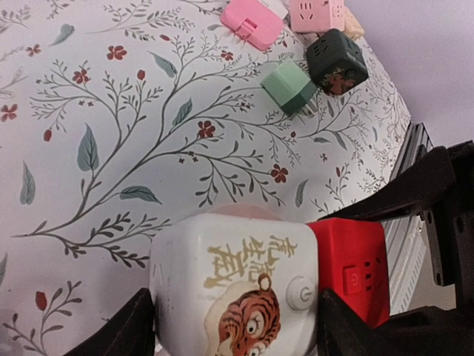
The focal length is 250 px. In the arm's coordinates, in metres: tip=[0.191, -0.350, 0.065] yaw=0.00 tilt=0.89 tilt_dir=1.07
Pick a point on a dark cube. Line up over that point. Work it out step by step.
Dark cube: at (338, 70)
Going straight down, the gripper lands at: (235, 305)
Offset right in the image: about 0.154 m
Offset up in the image: about 0.217 m
Image right, in the arm's axes = (cos(yaw), sin(yaw)) = (cos(0.00), sin(0.00)) = (1.000, 0.000)
Image up, in the arm's axes = (-sin(yaw), cos(yaw)) = (0.000, 1.000)
Move = offset right * image right + offset up * image up = 0.154 * (1.000, 0.000) + 0.217 * (0.000, 1.000) = (0.154, 0.217) m
Target = tip + move = (0.191, -0.350) + (0.154, 0.217) = (0.345, -0.133) m
Length of the move = sqrt(0.154^2 + 0.217^2) = 0.266 m
Lined up before the move (within 0.02 m)? 0.266 >= 0.02, so no
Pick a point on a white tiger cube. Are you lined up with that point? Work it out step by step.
White tiger cube: at (234, 279)
Going straight down, the gripper lands at: (235, 305)
Offset right in the image: about -0.013 m
Offset up in the image: about 0.014 m
Image right, in the arm's axes = (cos(yaw), sin(yaw)) = (cos(0.00), sin(0.00)) = (1.000, 0.000)
Image up, in the arm's axes = (-sin(yaw), cos(yaw)) = (0.000, 1.000)
Move = offset right * image right + offset up * image up = -0.013 * (1.000, 0.000) + 0.014 * (0.000, 1.000) = (-0.013, 0.014) m
Target = tip + move = (0.191, -0.350) + (-0.013, 0.014) = (0.178, -0.336) m
Length of the move = sqrt((-0.013)^2 + 0.014^2) = 0.019 m
Lined up (within 0.02 m)? 0.019 < 0.02, so yes
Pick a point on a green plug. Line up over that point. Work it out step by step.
Green plug: at (289, 85)
Going straight down, the gripper lands at: (235, 305)
Offset right in the image: about 0.083 m
Offset up in the image: about 0.168 m
Image right, in the arm's axes = (cos(yaw), sin(yaw)) = (cos(0.00), sin(0.00)) = (1.000, 0.000)
Image up, in the arm's axes = (-sin(yaw), cos(yaw)) = (0.000, 1.000)
Move = offset right * image right + offset up * image up = 0.083 * (1.000, 0.000) + 0.168 * (0.000, 1.000) = (0.083, 0.168) m
Target = tip + move = (0.191, -0.350) + (0.083, 0.168) = (0.274, -0.182) m
Length of the move = sqrt(0.083^2 + 0.168^2) = 0.187 m
Lined up before the move (within 0.02 m)? 0.187 >= 0.02, so no
